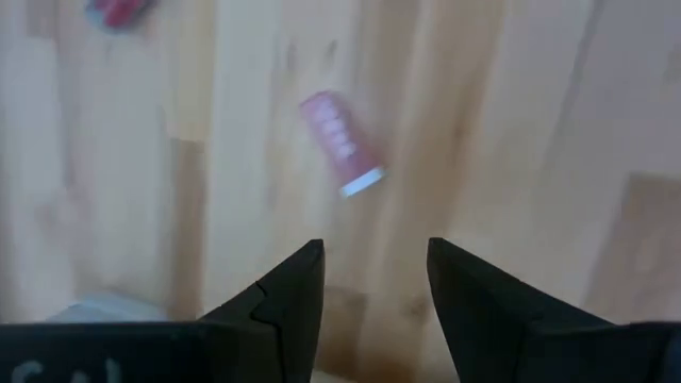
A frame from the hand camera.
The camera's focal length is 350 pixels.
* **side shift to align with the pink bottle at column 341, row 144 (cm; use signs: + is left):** +1.2
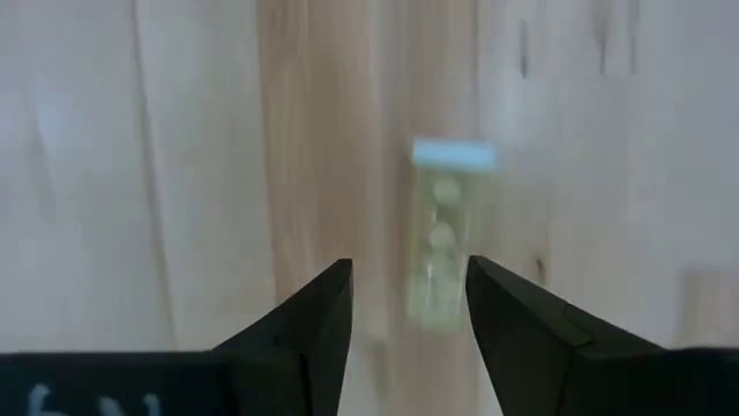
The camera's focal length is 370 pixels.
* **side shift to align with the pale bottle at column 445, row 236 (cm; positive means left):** -1.7
